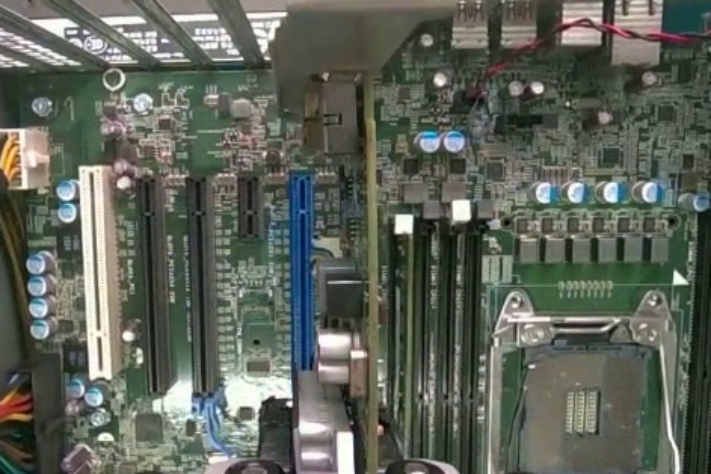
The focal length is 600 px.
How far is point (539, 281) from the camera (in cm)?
24.2
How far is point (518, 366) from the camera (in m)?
0.245
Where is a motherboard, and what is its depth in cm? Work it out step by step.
Pixel: (544, 192)
Endpoints: (29, 247), (694, 282)
Apparent size = √((694 − 29)² + (282 − 247)²) = 666 px
Real size ≈ 27.5 cm
Depth = focal length × real size ÷ apparent size = 600 × 27.5 ÷ 666 = 24.8 cm
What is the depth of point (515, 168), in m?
0.238
